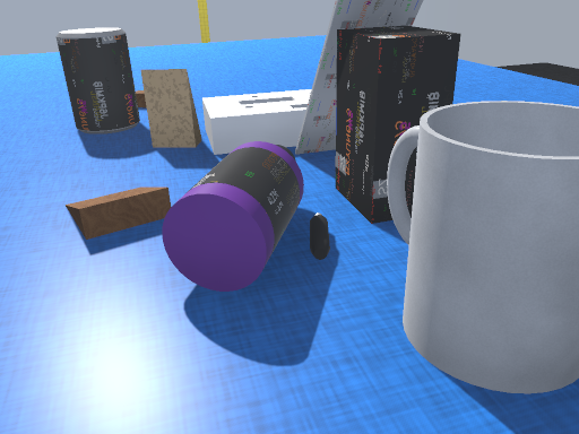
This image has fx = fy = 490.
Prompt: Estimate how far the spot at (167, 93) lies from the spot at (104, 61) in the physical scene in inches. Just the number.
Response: 4.1

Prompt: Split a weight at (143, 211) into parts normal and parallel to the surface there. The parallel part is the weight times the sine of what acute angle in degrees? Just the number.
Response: 90

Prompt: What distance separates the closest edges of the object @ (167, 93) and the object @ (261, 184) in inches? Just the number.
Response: 6.1

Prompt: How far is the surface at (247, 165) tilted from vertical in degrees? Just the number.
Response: 79

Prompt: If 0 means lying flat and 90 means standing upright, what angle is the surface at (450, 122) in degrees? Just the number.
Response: 90

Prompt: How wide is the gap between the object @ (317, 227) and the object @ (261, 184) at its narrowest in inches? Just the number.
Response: 0.5

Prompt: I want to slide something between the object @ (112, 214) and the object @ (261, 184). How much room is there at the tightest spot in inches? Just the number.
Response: 1.6

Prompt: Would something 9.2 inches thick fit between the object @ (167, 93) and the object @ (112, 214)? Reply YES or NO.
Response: NO

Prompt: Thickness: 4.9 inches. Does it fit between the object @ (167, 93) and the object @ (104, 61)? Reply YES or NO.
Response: NO

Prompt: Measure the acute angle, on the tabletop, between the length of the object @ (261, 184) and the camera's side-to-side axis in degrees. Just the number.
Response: 76

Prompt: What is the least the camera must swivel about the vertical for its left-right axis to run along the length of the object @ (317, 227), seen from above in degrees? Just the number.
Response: 88

